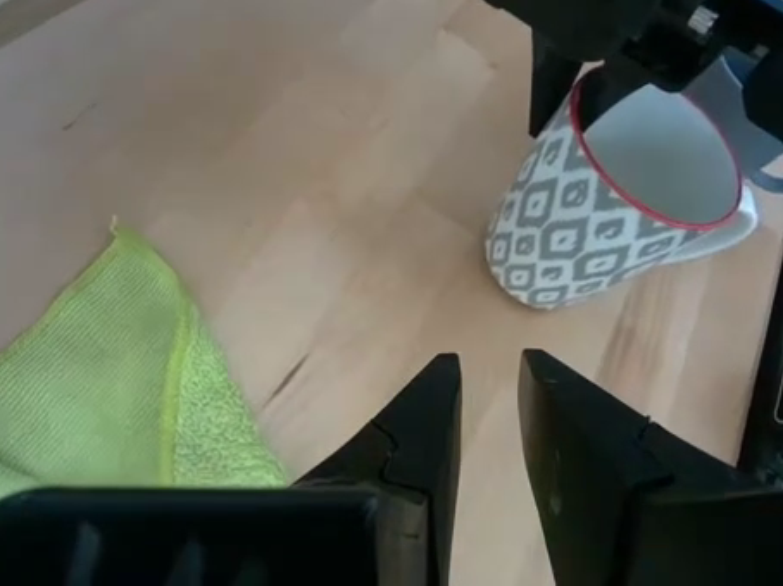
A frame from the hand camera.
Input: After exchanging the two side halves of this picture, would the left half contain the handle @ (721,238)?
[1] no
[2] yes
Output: [2] yes
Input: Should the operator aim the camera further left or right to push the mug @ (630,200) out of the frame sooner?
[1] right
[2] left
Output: [2] left
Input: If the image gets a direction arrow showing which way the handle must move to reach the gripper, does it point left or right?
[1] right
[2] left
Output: [2] left
